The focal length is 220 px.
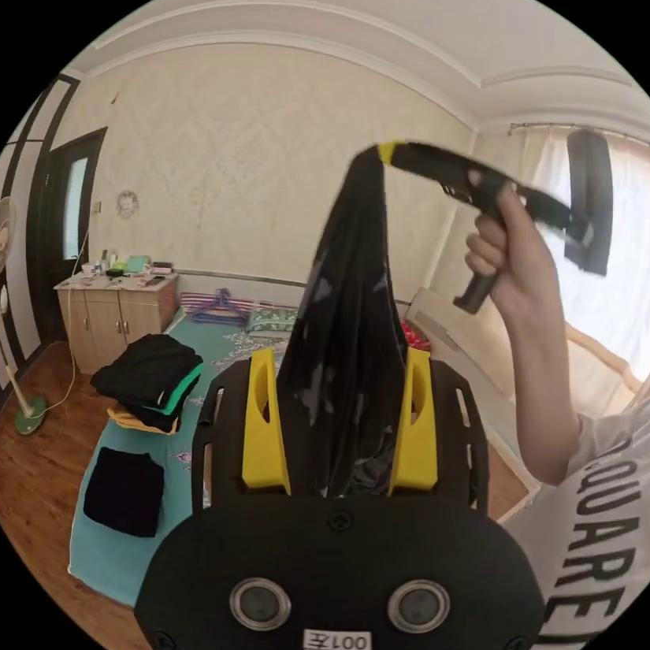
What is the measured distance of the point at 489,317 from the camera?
1.193 metres

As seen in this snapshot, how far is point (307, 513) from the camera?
0.142ft

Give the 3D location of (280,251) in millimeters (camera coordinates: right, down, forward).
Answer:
(-314, -516, 1524)

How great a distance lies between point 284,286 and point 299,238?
1.177ft

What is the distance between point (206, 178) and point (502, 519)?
2.407 m

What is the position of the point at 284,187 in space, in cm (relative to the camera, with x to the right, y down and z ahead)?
(-28.4, -91.5, 132.9)

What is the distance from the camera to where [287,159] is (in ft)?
4.083

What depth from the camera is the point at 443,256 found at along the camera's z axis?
67.71 inches

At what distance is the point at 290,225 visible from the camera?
1.457 m

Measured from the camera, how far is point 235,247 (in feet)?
4.725

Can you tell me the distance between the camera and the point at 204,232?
134.7 cm

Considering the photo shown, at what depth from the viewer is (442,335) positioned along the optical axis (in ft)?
5.057

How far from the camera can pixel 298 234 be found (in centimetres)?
149.5

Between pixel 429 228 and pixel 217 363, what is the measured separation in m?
1.813

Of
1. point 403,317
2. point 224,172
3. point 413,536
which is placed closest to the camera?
point 413,536

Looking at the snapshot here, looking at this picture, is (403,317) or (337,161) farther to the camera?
(403,317)

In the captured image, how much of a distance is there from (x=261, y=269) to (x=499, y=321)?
162.8 centimetres

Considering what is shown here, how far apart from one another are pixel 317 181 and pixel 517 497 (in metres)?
2.131

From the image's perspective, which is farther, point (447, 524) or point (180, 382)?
point (180, 382)

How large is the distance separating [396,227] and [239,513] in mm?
1835

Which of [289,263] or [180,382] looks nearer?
[180,382]

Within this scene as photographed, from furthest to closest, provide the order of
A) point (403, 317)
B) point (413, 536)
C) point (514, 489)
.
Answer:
1. point (403, 317)
2. point (514, 489)
3. point (413, 536)

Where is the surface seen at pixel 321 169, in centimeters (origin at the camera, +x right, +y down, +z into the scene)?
(-4.3, -105.3, 131.4)
